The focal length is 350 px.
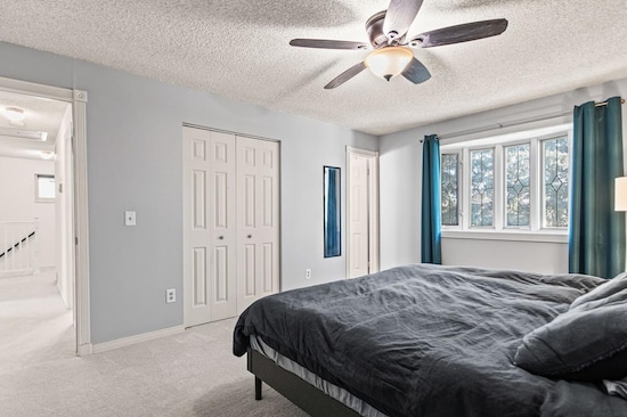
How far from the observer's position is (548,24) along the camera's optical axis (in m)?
2.41

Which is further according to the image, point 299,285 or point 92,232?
point 299,285

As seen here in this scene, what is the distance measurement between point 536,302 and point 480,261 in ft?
8.61

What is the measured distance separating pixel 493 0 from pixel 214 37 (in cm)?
176

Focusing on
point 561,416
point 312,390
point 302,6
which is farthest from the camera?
point 302,6

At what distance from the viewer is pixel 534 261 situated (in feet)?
13.0

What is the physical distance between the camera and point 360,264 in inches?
219

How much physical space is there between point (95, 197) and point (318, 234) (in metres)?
2.67

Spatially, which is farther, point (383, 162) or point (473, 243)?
point (383, 162)

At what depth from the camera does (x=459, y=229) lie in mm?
4715

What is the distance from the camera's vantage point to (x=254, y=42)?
2.52m

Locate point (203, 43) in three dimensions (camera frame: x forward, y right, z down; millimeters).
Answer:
(2531, -809, -1201)

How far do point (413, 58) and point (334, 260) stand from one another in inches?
122

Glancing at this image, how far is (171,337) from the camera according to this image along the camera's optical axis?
122 inches

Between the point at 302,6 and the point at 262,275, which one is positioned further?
the point at 262,275

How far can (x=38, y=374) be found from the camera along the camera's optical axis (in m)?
2.34

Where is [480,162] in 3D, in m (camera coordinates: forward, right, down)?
(4.64, 2.15, -0.59)

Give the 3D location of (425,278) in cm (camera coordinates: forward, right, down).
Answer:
(262, 83, 53)

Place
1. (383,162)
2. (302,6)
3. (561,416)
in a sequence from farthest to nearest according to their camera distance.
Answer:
(383,162) → (302,6) → (561,416)

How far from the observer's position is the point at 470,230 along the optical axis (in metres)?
4.57

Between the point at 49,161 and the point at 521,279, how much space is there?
8844mm

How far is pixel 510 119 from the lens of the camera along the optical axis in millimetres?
4118

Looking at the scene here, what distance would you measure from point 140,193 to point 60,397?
1.67 m
